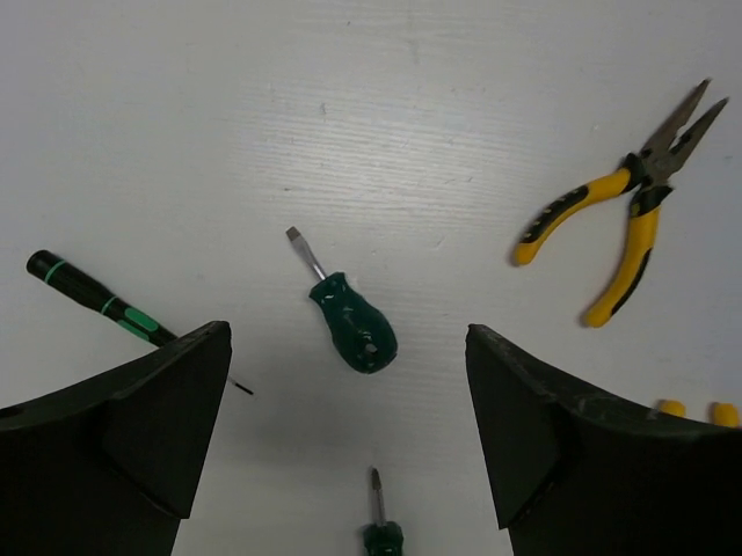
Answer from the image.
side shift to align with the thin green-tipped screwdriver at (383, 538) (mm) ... right 18
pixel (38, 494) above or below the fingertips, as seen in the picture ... below
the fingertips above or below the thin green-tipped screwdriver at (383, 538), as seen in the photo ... above
